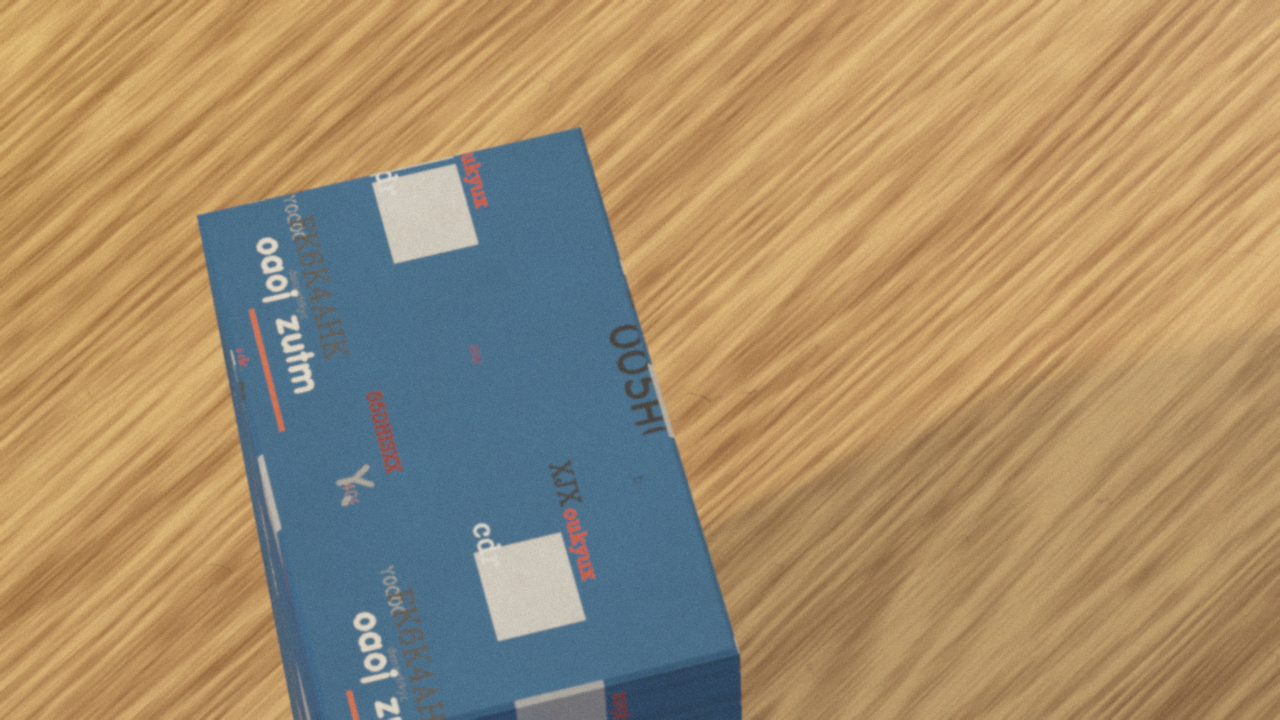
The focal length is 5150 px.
Q: Please report the distance between the lens and the point at [509, 295]. Give it in inches.
A: 30.4 inches
Q: Please report the distance between the lens and the point at [278, 655]. Give it in inches.
A: 36.6 inches
Q: Please report the distance between the lens and the point at [390, 696]. Give it in inches.
A: 29.0 inches
Q: Please report the distance between the lens and the point at [1218, 579]. Give it in inches.
A: 36.7 inches
Q: Please report the distance between the lens and the point at [845, 393]. Give it in inches.
A: 37.6 inches
Q: Please report the distance between the lens and the point at [574, 344]. Give it in inches.
A: 30.2 inches
